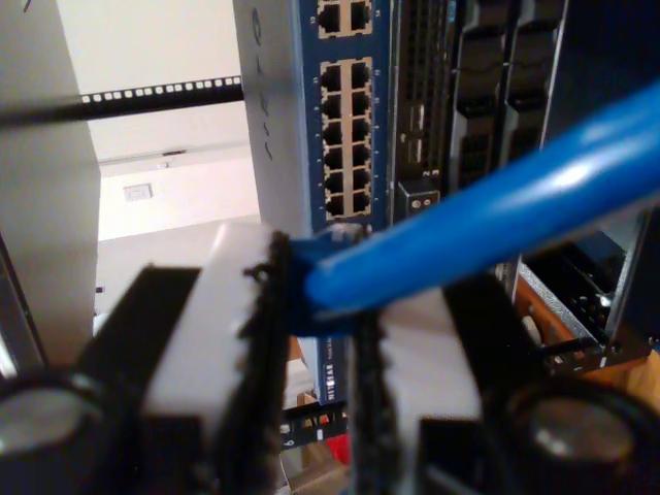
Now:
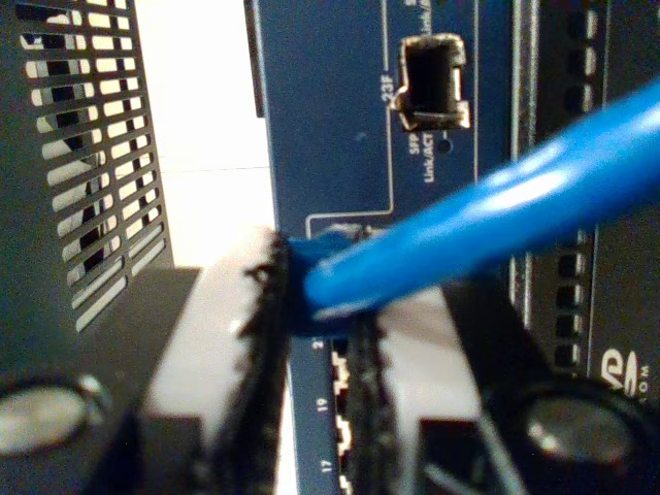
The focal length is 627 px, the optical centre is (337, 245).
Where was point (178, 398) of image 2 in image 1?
moved
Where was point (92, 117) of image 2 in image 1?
out of view
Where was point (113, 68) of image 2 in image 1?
out of view
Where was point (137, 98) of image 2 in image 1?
out of view
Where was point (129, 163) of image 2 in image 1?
out of view
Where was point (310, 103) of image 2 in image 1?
out of view
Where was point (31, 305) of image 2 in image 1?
out of view
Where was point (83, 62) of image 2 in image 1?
out of view
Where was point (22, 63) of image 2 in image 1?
out of view
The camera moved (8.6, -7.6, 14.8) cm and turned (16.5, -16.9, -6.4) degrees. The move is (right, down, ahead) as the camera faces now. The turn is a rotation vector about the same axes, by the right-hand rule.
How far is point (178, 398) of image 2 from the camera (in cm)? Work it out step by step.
In image 1: it moved, so can't triangulate
Depth ~ 6.6 cm
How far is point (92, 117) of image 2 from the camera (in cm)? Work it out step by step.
In image 1: out of view, so can't triangulate
Depth ~ 41.3 cm
